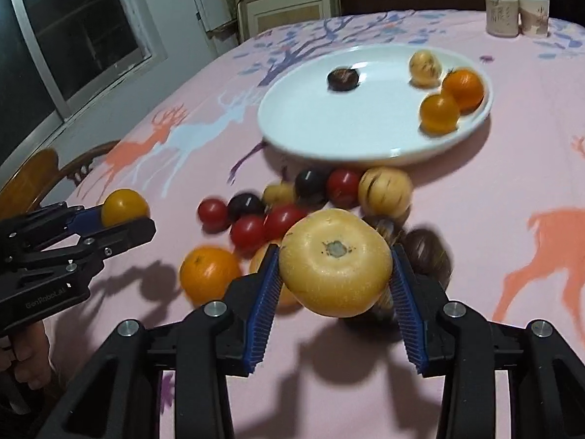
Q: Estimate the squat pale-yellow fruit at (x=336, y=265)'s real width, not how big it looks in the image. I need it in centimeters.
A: about 4.4 centimeters
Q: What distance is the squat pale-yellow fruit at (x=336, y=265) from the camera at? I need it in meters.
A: about 0.104 meters
